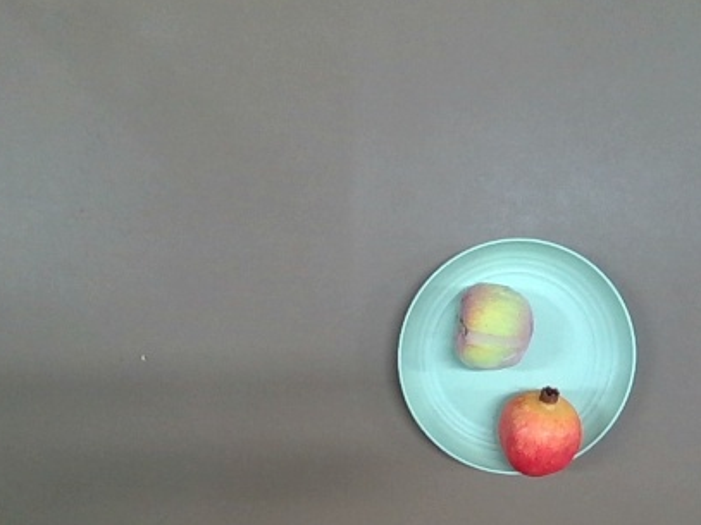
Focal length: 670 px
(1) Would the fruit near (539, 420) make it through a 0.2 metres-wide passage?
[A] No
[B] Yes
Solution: [B]
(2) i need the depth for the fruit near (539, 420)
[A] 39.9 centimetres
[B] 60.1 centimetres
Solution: [B]
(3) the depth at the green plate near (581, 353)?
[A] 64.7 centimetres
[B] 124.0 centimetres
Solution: [A]
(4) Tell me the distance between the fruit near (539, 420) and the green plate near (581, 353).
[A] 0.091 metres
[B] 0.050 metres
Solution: [A]
